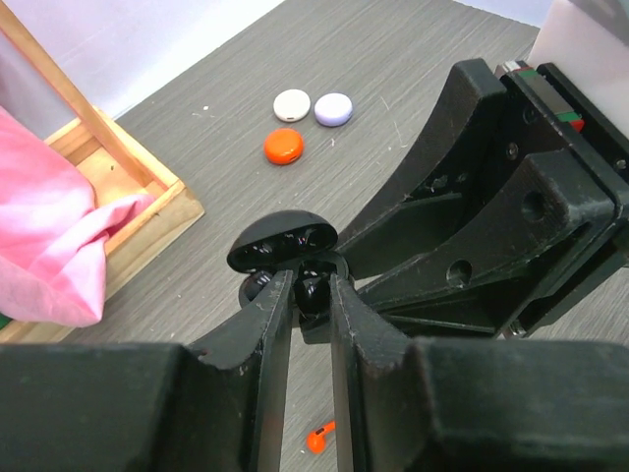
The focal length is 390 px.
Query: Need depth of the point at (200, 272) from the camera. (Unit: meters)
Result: 0.422 m
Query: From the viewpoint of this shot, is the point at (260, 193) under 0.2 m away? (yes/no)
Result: No
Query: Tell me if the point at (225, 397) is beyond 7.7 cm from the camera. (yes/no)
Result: No
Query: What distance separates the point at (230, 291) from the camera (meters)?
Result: 0.404 m
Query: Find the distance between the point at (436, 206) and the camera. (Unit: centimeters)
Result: 15.5 cm
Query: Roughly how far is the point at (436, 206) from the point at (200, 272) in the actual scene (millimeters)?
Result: 322 mm
